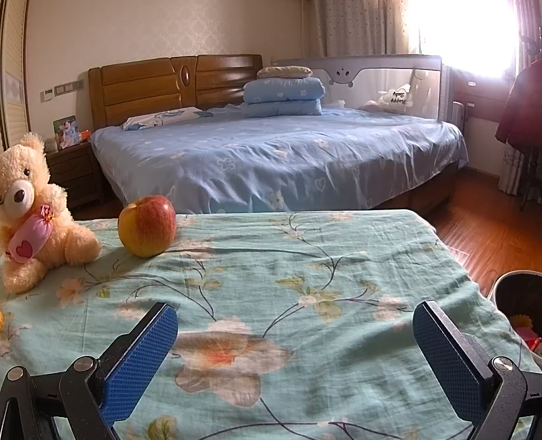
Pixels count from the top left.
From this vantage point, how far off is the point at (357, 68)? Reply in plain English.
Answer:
The depth is 6.5 feet.
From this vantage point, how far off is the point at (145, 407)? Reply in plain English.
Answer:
The depth is 0.6 feet.
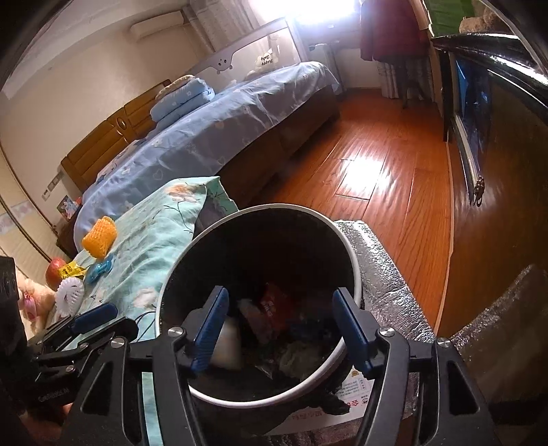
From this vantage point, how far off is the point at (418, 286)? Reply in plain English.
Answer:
The depth is 1.7 feet.
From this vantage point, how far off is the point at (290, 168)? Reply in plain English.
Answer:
The depth is 3.8 feet.
